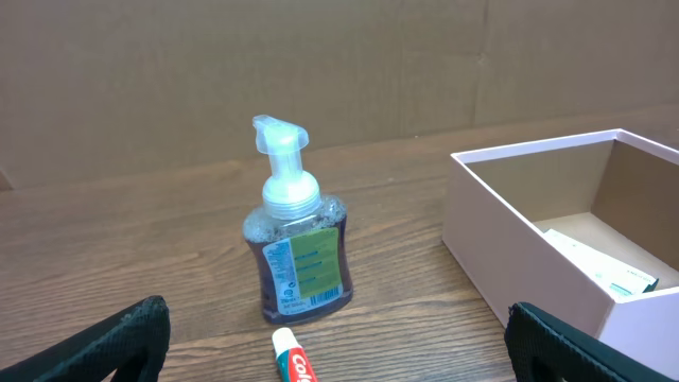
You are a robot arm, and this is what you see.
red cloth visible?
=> No.
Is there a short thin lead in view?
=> No.
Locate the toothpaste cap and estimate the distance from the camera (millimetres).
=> [283, 339], 264 mm
